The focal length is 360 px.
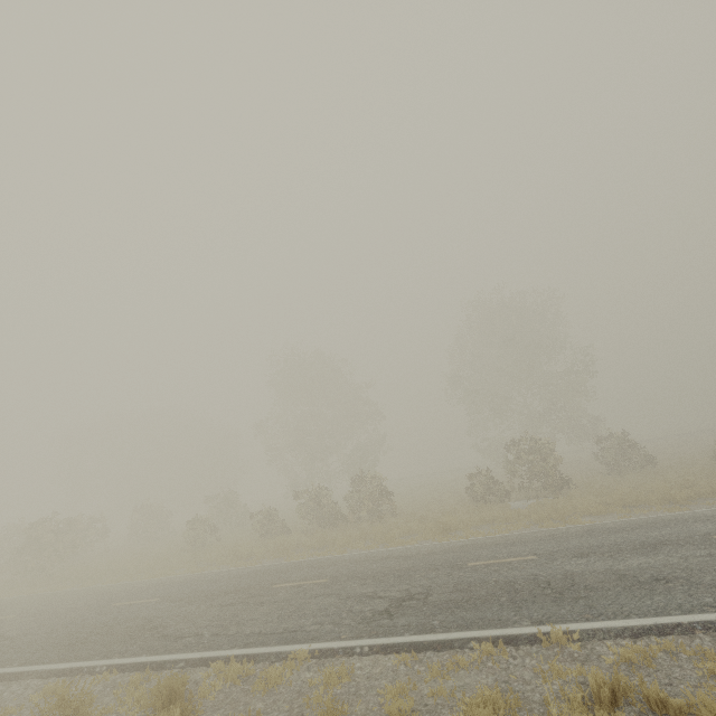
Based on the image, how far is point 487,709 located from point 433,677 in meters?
1.65

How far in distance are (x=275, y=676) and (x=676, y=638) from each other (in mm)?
6392

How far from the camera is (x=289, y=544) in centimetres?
1692

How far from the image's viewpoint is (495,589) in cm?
791

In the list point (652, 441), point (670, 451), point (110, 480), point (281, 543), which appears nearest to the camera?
point (281, 543)

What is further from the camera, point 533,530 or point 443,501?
point 443,501

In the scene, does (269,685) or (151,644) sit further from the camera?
(151,644)

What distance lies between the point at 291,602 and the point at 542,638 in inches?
241

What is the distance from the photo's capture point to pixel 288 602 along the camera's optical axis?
30.5 feet

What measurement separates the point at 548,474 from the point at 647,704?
660 inches

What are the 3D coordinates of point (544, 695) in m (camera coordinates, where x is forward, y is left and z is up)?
(4.79, -2.49, -4.51)

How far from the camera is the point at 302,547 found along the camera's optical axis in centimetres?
1764

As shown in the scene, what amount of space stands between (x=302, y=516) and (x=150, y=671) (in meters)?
13.4

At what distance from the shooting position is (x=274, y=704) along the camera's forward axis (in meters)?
5.59

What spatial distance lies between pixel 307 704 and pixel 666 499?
1569 cm

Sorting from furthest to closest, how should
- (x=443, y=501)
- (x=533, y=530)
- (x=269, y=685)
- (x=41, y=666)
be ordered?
(x=443, y=501)
(x=533, y=530)
(x=41, y=666)
(x=269, y=685)

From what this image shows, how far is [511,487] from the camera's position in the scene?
21.0 metres

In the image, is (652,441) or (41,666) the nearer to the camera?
(41,666)
